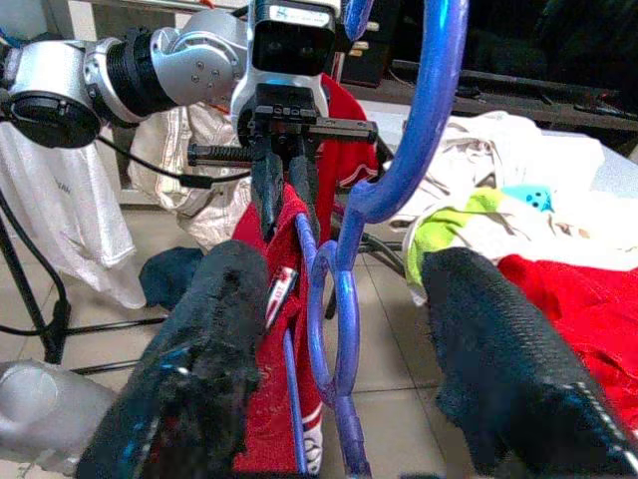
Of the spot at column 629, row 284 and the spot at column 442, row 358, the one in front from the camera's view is the spot at column 442, row 358.
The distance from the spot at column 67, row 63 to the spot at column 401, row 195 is 0.343 m.
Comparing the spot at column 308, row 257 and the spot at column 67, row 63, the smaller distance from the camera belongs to the spot at column 308, row 257.
